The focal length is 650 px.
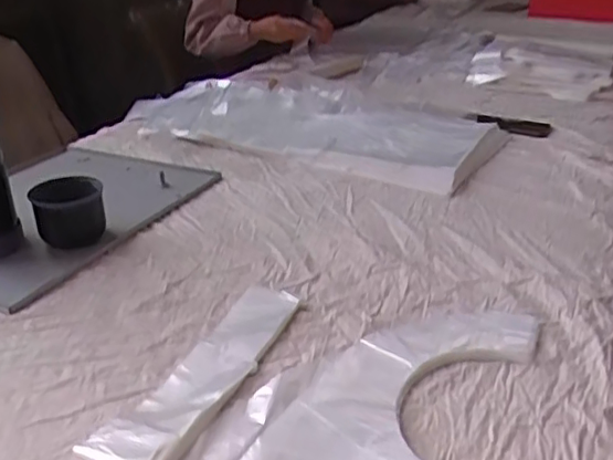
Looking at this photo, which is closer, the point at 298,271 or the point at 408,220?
the point at 298,271

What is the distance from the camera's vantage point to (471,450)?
1.683ft

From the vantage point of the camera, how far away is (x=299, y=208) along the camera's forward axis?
92.5 cm

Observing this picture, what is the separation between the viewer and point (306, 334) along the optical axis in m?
0.656

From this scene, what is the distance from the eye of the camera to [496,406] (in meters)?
0.561

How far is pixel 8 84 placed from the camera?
156.5 centimetres

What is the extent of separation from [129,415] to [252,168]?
572 mm

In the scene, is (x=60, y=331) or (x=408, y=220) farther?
(x=408, y=220)

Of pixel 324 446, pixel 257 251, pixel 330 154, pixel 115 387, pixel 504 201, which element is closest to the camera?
pixel 324 446

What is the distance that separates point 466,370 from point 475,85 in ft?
3.627

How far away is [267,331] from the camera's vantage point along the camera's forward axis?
65.5 centimetres

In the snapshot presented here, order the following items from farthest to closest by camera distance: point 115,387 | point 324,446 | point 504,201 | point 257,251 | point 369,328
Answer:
point 504,201 → point 257,251 → point 369,328 → point 115,387 → point 324,446

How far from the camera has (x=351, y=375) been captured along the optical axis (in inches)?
22.91

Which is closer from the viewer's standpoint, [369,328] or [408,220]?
[369,328]

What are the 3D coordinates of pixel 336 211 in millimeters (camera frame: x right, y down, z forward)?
(42, -26, 917)

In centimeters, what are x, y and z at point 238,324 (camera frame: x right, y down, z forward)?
(-7.0, 9.7, 66.8)

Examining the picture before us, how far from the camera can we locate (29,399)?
585 millimetres

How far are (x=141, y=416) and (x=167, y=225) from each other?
38.8 cm

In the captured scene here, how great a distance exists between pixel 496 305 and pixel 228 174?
0.517 m

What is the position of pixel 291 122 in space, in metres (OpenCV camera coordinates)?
(-0.029, -0.204, 1.232)

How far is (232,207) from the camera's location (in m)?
0.933

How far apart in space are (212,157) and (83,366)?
0.542 meters

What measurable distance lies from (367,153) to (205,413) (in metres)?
0.623
